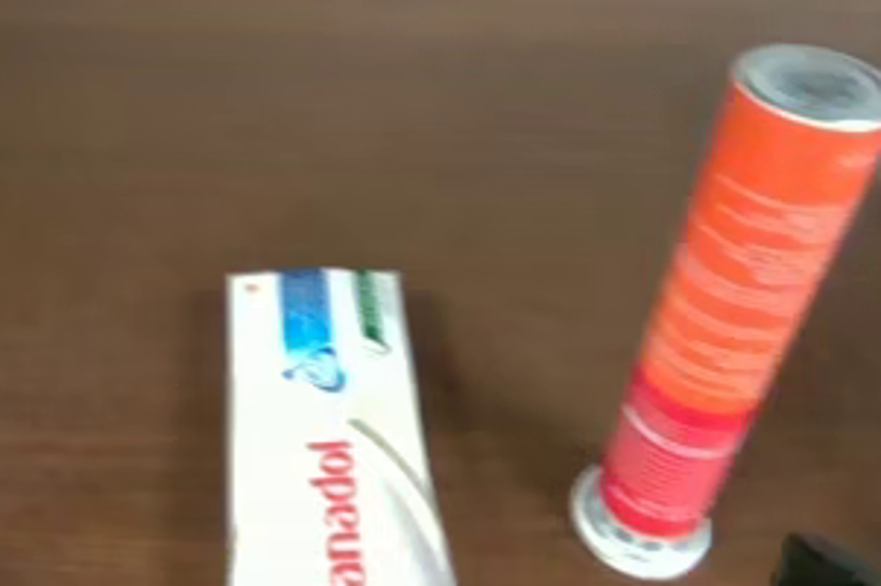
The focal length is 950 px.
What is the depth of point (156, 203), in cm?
35.8
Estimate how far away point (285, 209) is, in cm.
35.8
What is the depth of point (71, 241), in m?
0.34
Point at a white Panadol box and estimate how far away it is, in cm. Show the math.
Location: (343, 581)
Edge pixels: (229, 486), (428, 486)
Apparent size = 428 - 229 = 199 px
Real size ~ 4.8 cm
Depth = focal length * real size / apparent size = 950 * 4.8 / 199 = 22.9 cm
